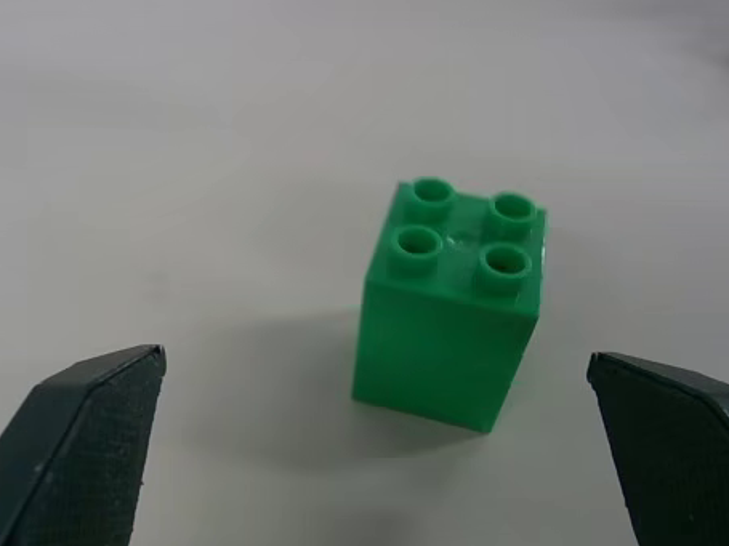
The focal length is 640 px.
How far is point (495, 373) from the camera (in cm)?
11.9
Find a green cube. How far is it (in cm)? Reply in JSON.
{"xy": [451, 308], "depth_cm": 11.2}
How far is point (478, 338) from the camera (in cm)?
11.4
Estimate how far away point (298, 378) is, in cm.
13.8
